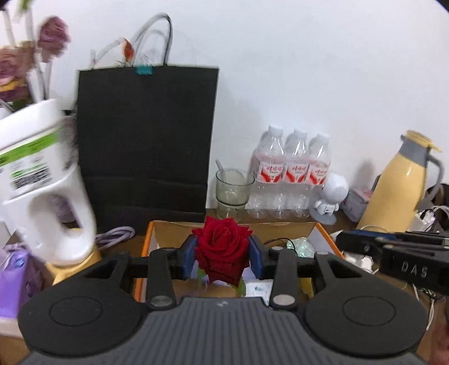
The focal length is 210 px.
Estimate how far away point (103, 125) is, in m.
0.30
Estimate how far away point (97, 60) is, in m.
0.28
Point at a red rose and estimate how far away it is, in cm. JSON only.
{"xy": [222, 247], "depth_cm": 13.0}
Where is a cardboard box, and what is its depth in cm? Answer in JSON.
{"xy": [323, 232], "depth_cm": 37.6}
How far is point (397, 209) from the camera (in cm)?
35.8
